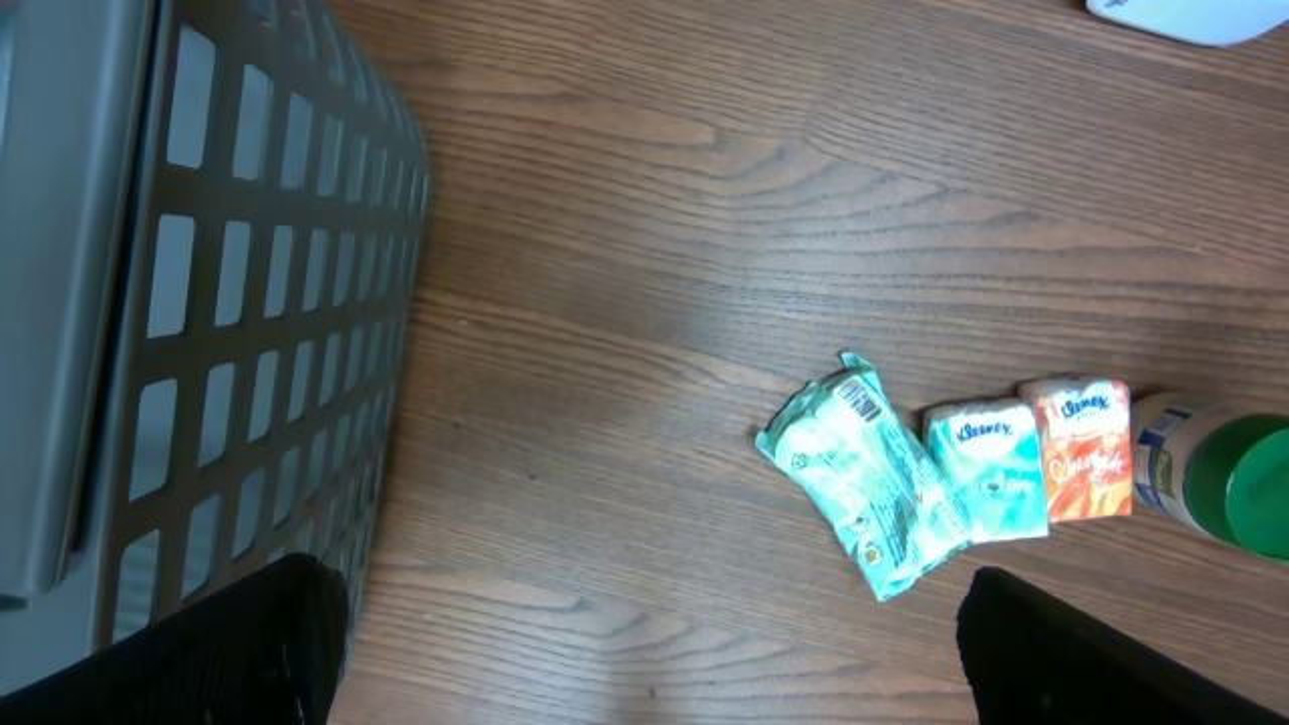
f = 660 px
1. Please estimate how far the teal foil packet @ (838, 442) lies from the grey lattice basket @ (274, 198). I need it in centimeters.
28.8
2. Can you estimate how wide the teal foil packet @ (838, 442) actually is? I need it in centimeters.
6.4
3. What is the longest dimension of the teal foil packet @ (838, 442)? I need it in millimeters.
117
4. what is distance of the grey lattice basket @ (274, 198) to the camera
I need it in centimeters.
17.1
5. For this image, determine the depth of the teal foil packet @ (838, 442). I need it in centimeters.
35.7
